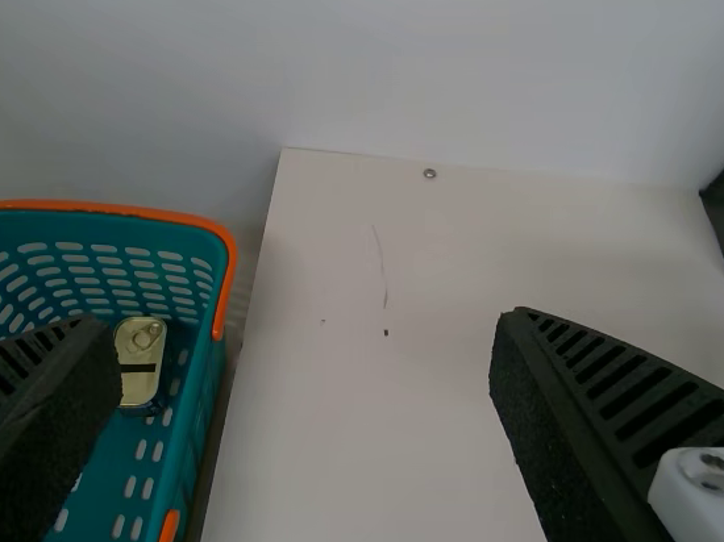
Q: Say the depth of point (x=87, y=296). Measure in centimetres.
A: About 55.4 centimetres.
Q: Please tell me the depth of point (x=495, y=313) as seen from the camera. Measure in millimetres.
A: Looks like 495 millimetres.
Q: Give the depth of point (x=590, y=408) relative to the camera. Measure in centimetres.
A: Estimated at 8.0 centimetres.
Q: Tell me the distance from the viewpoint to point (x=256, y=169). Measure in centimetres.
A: Roughly 62.3 centimetres from the viewpoint.
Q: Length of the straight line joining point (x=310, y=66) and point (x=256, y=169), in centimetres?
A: About 15.8 centimetres, straight-line.
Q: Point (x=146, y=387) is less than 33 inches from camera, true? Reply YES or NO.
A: YES
